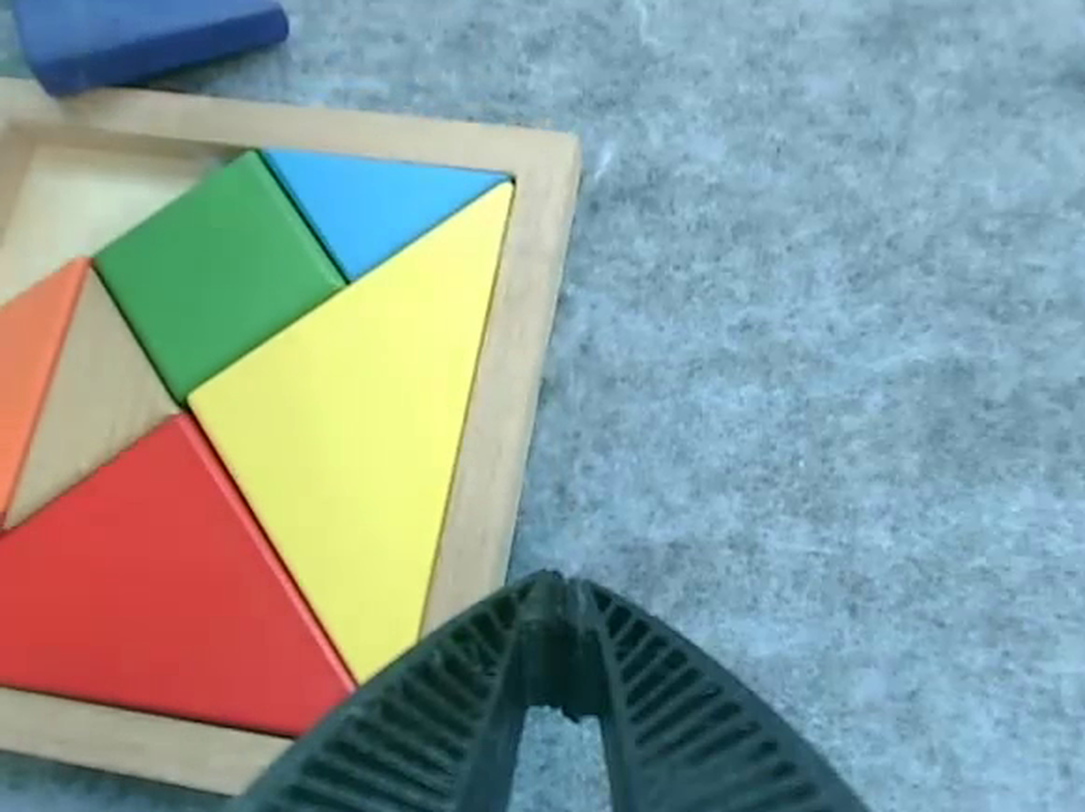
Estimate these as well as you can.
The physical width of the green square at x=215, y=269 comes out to 0.035 metres.
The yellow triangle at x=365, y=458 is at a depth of 0.139 metres.
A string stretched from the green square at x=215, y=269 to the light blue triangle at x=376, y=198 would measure 0.030 metres.
